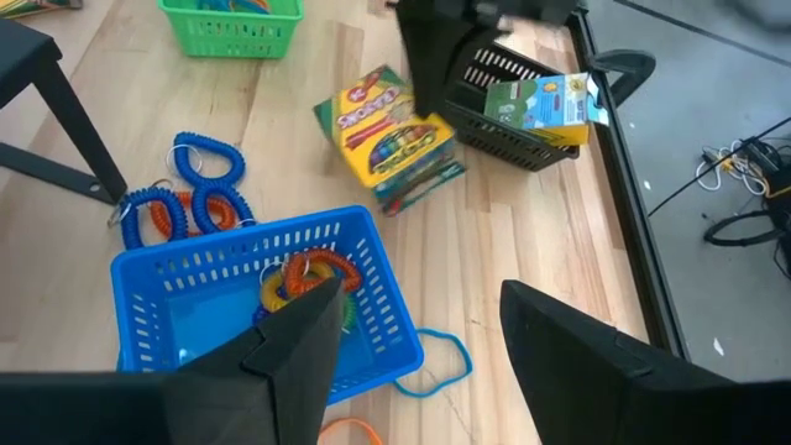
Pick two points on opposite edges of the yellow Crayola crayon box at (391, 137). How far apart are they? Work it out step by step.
Real size ~ 6.1 cm
Opposite edges: (351, 167), (419, 117)
Size in pixels = sqrt((419 - 351)**2 + (167 - 117)**2) = 84 px
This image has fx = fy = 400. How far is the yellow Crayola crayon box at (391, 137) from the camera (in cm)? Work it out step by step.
Depth = focal length * real size / size in pixels = 400 * 6.1 / 84 = 29.0 cm
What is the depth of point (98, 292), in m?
0.257
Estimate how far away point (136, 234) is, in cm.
27.2
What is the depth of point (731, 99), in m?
2.354
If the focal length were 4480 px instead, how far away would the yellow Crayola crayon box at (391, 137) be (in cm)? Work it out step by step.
Depth = focal length * real size / size in pixels = 4480 * 6.1 / 84 = 325.3 cm
